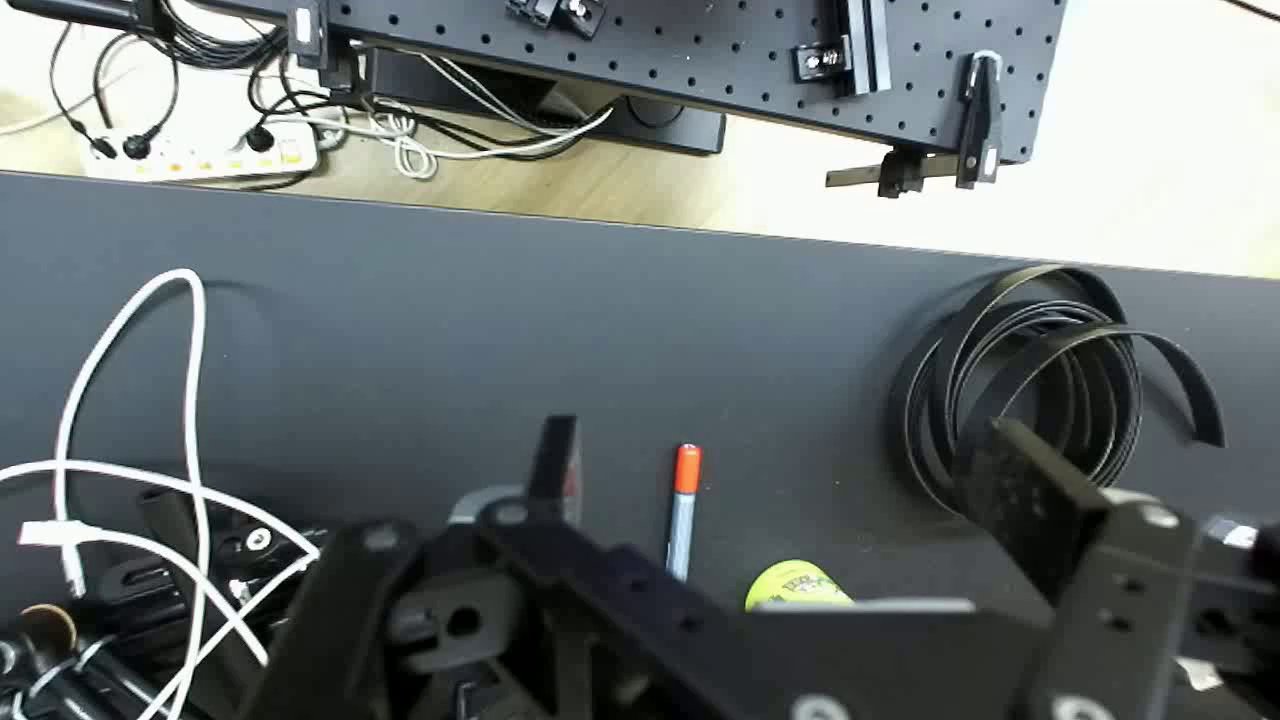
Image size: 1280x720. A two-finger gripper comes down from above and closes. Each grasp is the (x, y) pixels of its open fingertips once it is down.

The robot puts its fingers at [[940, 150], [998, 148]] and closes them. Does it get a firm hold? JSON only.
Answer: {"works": true}

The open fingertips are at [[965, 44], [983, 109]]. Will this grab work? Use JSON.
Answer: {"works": false, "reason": "finger_hits_object"}

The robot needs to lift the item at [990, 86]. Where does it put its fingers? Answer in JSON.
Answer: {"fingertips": [[945, 78], [1003, 76]]}

